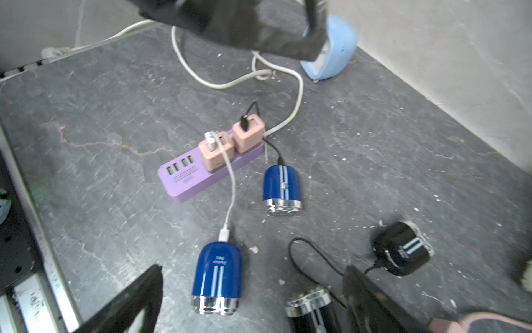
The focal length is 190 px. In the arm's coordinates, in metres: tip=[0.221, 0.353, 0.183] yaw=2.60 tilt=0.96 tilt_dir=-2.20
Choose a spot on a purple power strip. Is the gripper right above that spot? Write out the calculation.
Purple power strip: at (184, 178)
Spot straight below the gripper: (241, 273)
Gap right in the picture ≈ -0.082 m
Gap up in the picture ≈ 0.105 m
Picture right, in the arm's axes = (cos(yaw), sin(yaw)) = (cos(2.60), sin(2.60)) = (-0.857, 0.516)
Picture up, in the arm's axes = (-sin(yaw), cos(yaw)) = (-0.516, -0.857)
Move = gap right × picture right + gap up × picture up = -0.082 × (-0.857, 0.516) + 0.105 × (-0.516, -0.857) = (0.016, -0.132) m
New position = tip + move = (0.221, 0.353) + (0.016, -0.132) = (0.237, 0.221) m
Distance to move = √(0.016² + (-0.132)²) = 0.133 m
Lined up (within 0.02 m)? 0.133 ≥ 0.02, so no
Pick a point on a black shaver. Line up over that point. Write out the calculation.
Black shaver: at (403, 250)
Spot straight below the gripper: (241, 273)
Gap right in the picture ≈ 0.217 m
Gap up in the picture ≈ 0.028 m
Picture right, in the arm's axes = (cos(yaw), sin(yaw)) = (cos(2.60), sin(2.60)) = (-0.857, 0.516)
Picture up, in the arm's axes = (-sin(yaw), cos(yaw)) = (-0.516, -0.857)
Move = gap right × picture right + gap up × picture up = 0.217 × (-0.857, 0.516) + 0.028 × (-0.516, -0.857) = (-0.200, 0.088) m
New position = tip + move = (0.221, 0.353) + (-0.200, 0.088) = (0.021, 0.441) m
Distance to move = √((-0.200)² + 0.088²) = 0.219 m
Lined up to begin with (within 0.02 m)? 0.219 ≥ 0.02, so no
